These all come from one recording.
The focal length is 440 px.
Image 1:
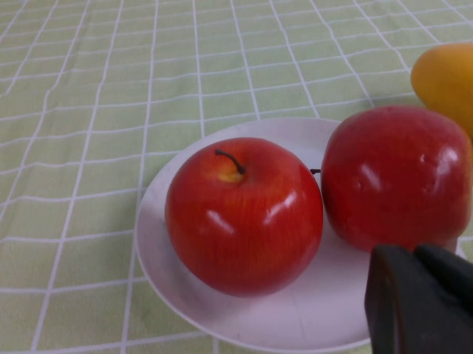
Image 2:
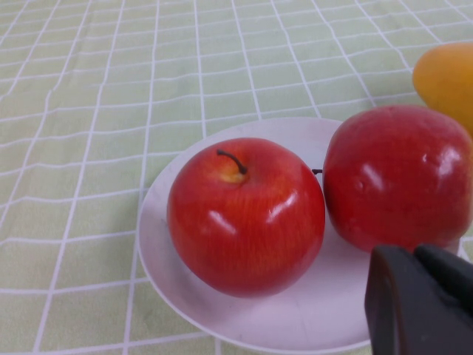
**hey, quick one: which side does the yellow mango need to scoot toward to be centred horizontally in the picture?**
left

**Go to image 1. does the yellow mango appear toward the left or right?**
right

